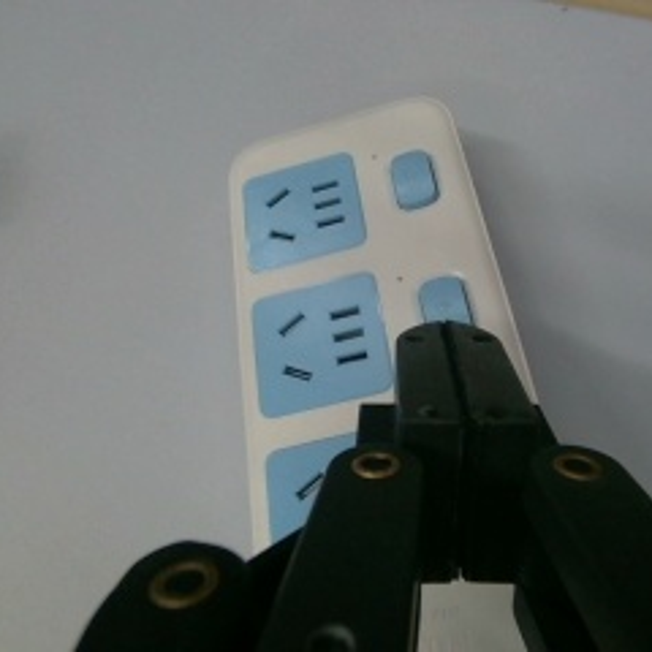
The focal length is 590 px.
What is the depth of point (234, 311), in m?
0.191
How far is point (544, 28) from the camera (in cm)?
21.2
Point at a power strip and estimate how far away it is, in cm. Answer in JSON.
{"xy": [365, 259], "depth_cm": 15.5}
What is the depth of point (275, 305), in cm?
15.5
